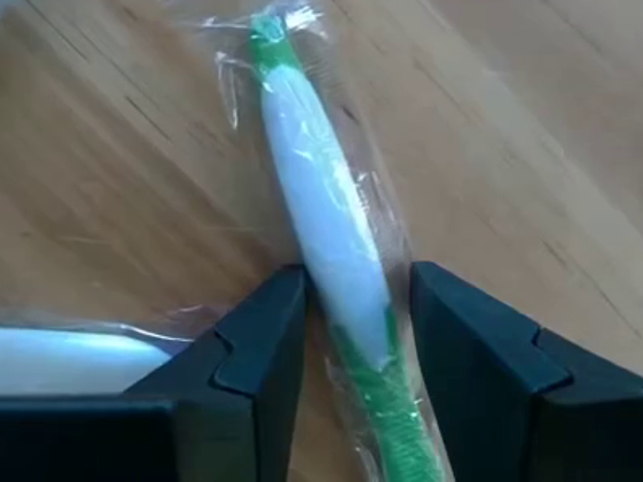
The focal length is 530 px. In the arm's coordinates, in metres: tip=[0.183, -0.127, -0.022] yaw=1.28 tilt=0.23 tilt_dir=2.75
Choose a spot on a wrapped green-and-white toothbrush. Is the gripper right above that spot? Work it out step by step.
Wrapped green-and-white toothbrush: pixel (321, 233)
Where the gripper would land: (365, 280)
Offset right in the image: about -0.009 m
Offset up in the image: about 0.012 m
Image right, in the arm's axes = (cos(yaw), sin(yaw)) = (cos(1.28), sin(1.28)) = (0.287, 0.958)
Image up, in the arm's axes = (-sin(yaw), cos(yaw)) = (-0.958, 0.287)
Move = offset right * image right + offset up * image up = -0.009 * (0.287, 0.958) + 0.012 * (-0.958, 0.287) = (-0.014, -0.005) m
New position = tip + move = (0.183, -0.127) + (-0.014, -0.005) = (0.169, -0.132) m
Distance to move = sqrt((-0.014)^2 + (-0.005)^2) = 0.015 m
Lined up (within 0.02 m)? 0.015 < 0.02, so yes
